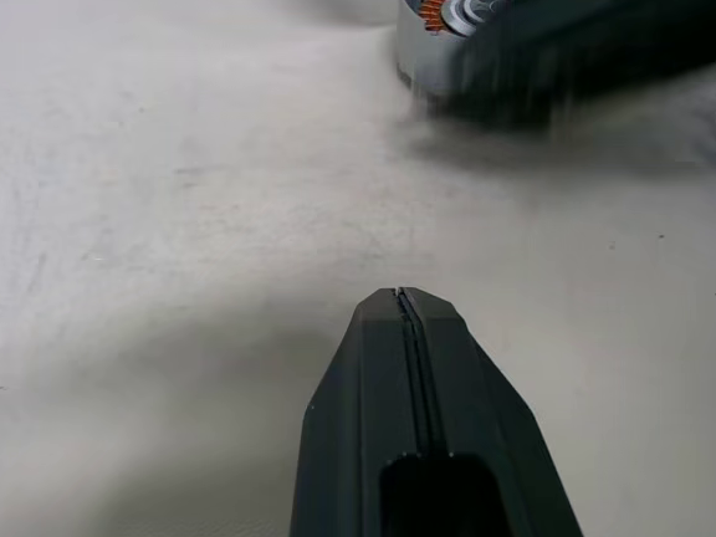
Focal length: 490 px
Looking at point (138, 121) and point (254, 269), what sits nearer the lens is point (254, 269).
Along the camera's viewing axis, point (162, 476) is 100 millimetres out.
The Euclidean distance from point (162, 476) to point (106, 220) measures 81 millimetres.
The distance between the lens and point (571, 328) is 127 millimetres.
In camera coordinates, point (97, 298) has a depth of 127 millimetres.
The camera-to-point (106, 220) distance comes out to 146 millimetres.
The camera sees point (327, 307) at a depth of 127 millimetres.
